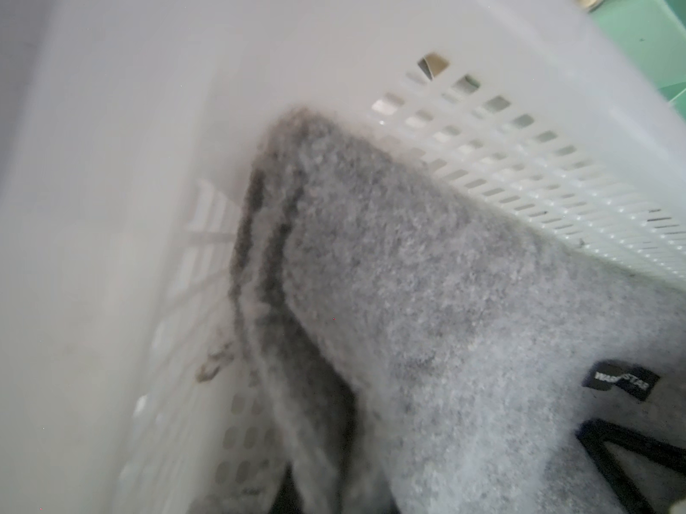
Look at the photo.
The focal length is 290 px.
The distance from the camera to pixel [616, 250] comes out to 0.136 metres.
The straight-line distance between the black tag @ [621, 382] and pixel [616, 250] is 0.088 metres.
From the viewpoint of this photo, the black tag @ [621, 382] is 0.174 metres away.
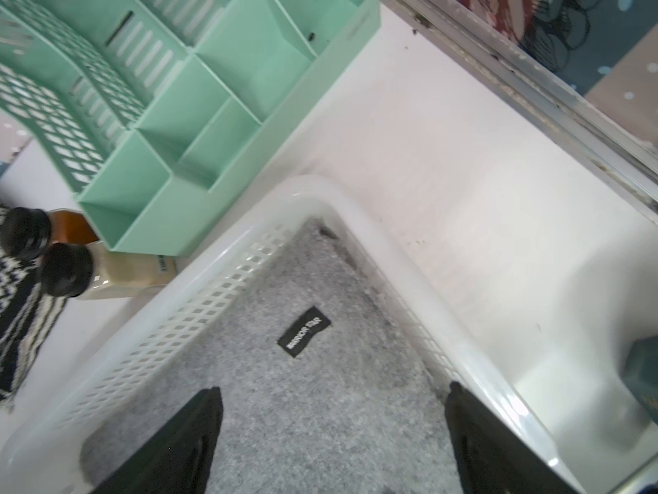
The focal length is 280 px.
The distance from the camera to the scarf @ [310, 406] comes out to 0.201 metres.
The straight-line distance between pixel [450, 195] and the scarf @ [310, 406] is 0.208 metres.
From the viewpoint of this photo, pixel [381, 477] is 0.184 metres away.
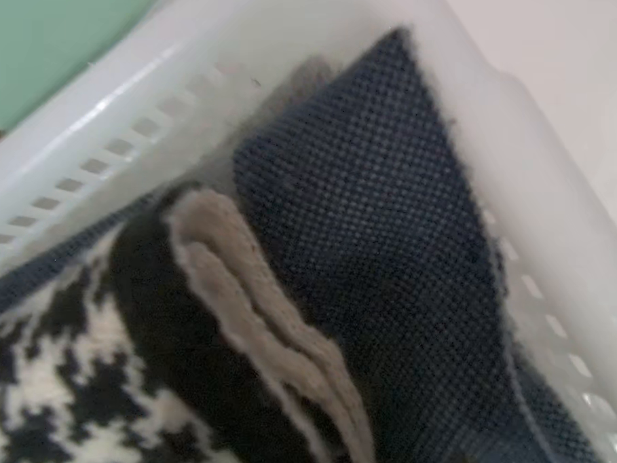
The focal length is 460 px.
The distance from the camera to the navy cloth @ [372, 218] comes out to 0.110 metres.
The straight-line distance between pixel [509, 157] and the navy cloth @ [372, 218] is 0.033 metres.
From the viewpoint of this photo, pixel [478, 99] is 0.100 metres away.
